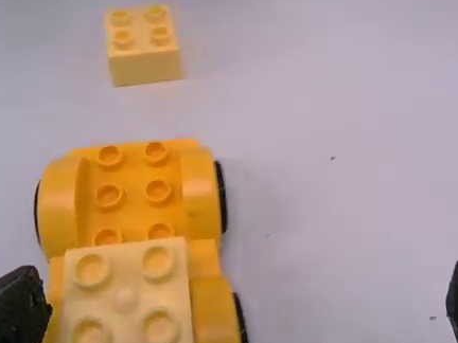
Tell me the horizontal and vertical moves to align the end effector with the pale yellow block at pixel (124,310). (in cm) Roughly is fine. Just the number. Positive means right and down. -3, +1
Is the yellow car at pixel (135,184) still farther away than 9 centimetres along the line the tool tip is pointing? nope
The gripper needs to line up with the yellow car at pixel (135,184); what side-to-side move does that take (cm)? Roughly is fine. Just the number. Use signs: + is right. -4
